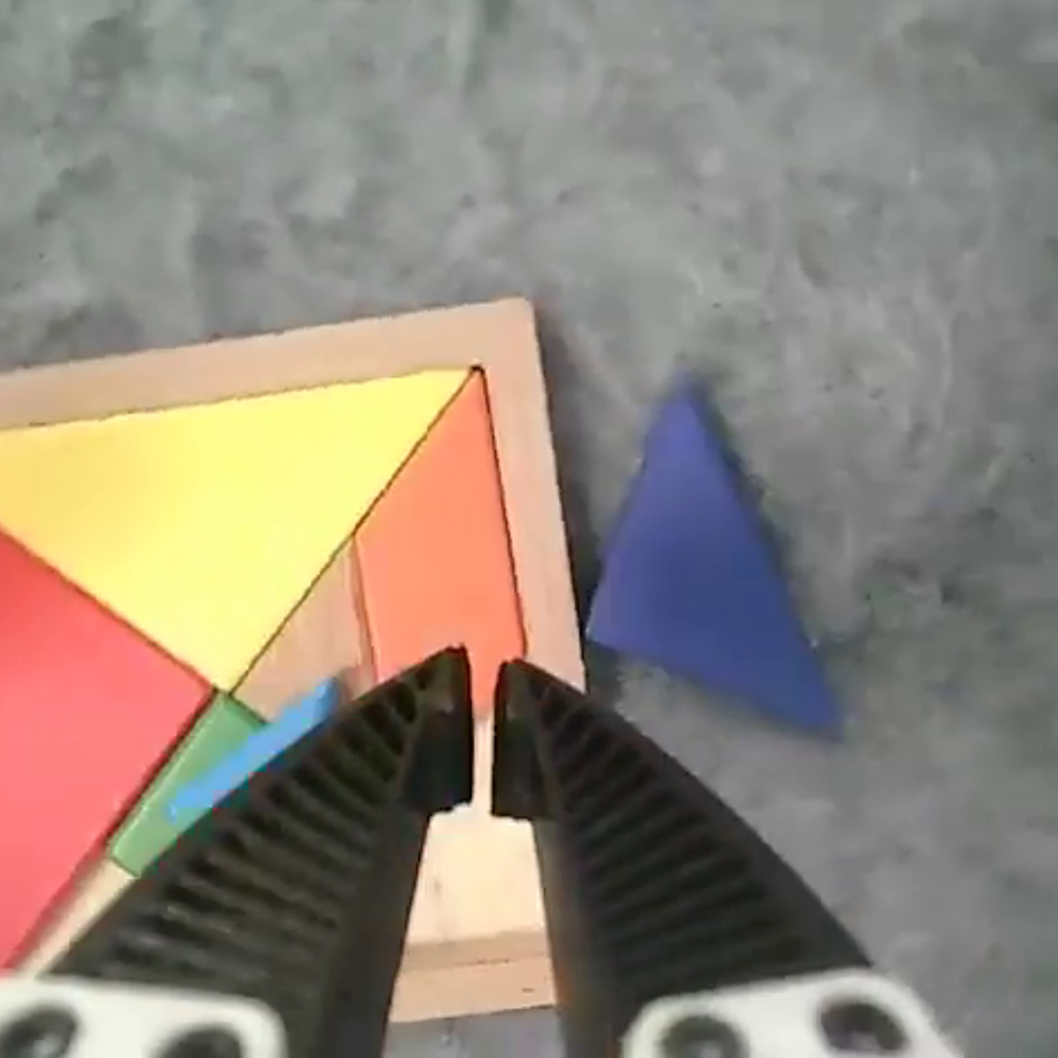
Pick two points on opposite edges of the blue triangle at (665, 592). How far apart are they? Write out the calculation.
Real span ≈ 3.4 cm
Edge pixels: (589, 623), (778, 548)
Span in pixels = √((778 - 589)² + (623 - 548)²) = 203 px
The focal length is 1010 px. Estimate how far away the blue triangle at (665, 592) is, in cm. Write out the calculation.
Distance from the camera = focal length · real span / span in pixels = 1010 · 3.4 / 203 = 16.9 cm
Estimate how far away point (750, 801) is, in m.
0.183
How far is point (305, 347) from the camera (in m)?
0.169
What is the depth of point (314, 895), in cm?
8.7
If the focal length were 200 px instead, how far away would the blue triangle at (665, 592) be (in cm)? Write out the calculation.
Distance from the camera = focal length · real span / span in pixels = 200 · 3.4 / 203 = 3.3 cm
